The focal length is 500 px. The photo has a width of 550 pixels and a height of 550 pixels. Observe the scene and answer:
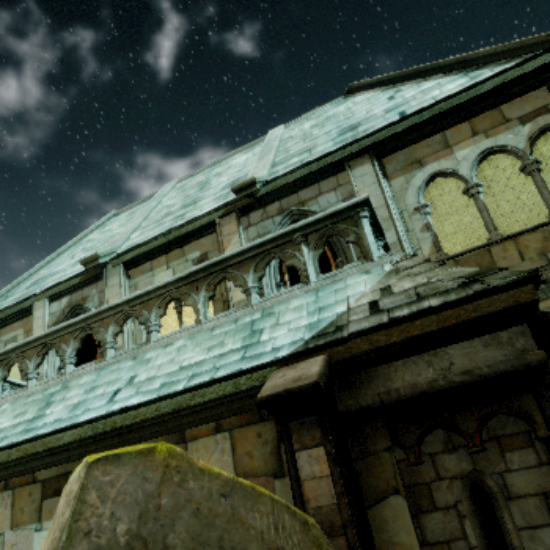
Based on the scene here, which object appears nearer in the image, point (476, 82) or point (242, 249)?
point (242, 249)

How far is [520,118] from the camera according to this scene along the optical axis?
33.9ft

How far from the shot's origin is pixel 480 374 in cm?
531

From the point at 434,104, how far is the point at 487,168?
5.41 m

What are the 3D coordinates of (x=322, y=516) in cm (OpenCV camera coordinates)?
(46, 239, 480)

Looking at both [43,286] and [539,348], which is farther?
[43,286]

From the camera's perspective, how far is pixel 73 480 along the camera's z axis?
4077mm

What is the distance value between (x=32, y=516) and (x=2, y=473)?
2.94 feet

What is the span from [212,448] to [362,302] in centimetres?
267

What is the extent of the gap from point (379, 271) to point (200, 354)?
278 cm

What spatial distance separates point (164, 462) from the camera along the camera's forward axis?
4.04 meters

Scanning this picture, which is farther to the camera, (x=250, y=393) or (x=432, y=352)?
(x=250, y=393)

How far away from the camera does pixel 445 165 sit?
10.5m

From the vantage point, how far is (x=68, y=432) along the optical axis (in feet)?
22.4

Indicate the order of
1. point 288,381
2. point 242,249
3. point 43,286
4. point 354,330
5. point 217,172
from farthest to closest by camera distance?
point 217,172 > point 43,286 > point 242,249 > point 354,330 > point 288,381

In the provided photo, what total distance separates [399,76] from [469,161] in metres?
5.87

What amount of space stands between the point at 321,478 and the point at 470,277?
2.73 metres

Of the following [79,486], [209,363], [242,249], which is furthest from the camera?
[242,249]

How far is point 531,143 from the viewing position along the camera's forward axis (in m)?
10.0

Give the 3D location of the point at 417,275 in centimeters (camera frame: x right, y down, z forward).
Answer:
(172, 6, 655)

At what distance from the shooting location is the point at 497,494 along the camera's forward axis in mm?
4997

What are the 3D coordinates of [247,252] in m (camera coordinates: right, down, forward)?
(-0.51, -0.33, 8.46)

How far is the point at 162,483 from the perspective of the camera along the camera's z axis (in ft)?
12.8
